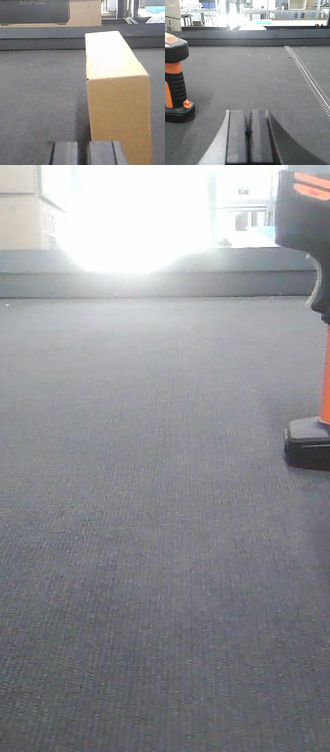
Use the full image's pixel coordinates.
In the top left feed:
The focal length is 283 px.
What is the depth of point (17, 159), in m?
0.386
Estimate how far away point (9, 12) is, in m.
0.949
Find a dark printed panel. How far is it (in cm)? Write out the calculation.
Position in the image: (32, 12)
Edges: (32, 0), (32, 22)
Size in pixels = 22 - 0 = 22 px
Actual size ≈ 7.4 cm
Distance = focal length * actual size / size in pixels = 283 * 7.4 / 22 = 95.2 cm
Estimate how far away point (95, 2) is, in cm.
94.4
